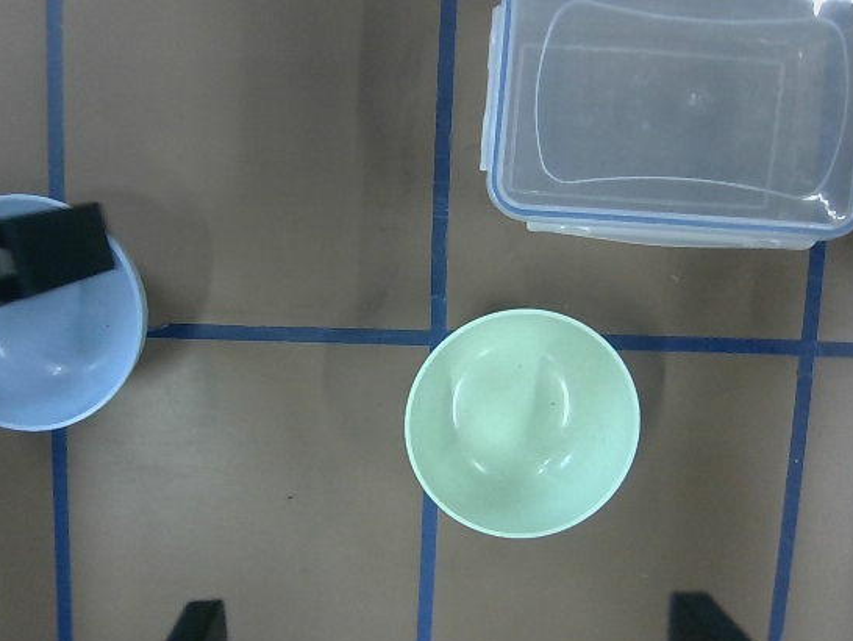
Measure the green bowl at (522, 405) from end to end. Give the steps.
True size ~ 13.3 cm
Endpoints: (405, 423), (639, 423)
Size in pixels = 639 - 405 = 234 px
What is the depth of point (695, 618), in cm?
13.4
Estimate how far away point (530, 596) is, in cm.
48.3
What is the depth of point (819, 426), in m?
0.465
